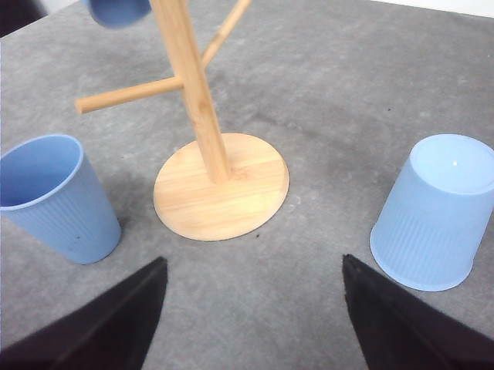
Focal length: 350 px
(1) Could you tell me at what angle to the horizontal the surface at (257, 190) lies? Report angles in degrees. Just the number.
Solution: 4
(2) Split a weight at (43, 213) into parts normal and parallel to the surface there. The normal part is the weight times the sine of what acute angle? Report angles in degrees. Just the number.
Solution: 8
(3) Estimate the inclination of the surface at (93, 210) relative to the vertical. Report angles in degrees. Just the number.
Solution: 5
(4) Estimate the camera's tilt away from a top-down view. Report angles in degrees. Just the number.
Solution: 42
